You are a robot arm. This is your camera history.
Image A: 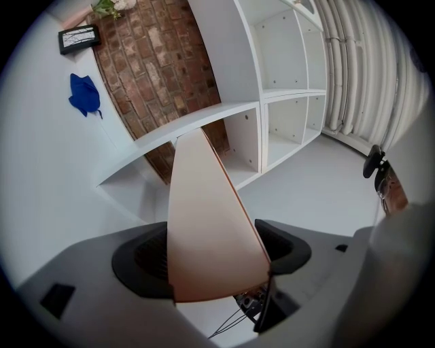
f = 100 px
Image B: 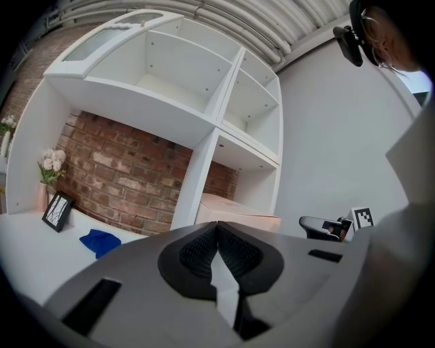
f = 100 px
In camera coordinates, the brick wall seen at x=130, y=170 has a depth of 0.378 metres.
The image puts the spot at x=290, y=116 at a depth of 0.678 metres.
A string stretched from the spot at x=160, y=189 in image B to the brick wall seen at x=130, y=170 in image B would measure 0.166 metres.
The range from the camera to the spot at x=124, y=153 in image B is 0.367 metres.
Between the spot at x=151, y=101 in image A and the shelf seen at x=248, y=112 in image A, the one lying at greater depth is the spot at x=151, y=101 in image A.
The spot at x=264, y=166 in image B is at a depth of 0.357 metres.
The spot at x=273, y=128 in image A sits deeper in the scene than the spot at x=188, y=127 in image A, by 0.369 metres.
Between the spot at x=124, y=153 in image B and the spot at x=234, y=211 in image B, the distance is 0.514 metres.
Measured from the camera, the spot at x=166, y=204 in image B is 0.443 metres away.
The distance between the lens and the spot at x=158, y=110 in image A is 0.376 metres.
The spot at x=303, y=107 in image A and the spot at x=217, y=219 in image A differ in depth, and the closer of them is the spot at x=217, y=219 in image A.
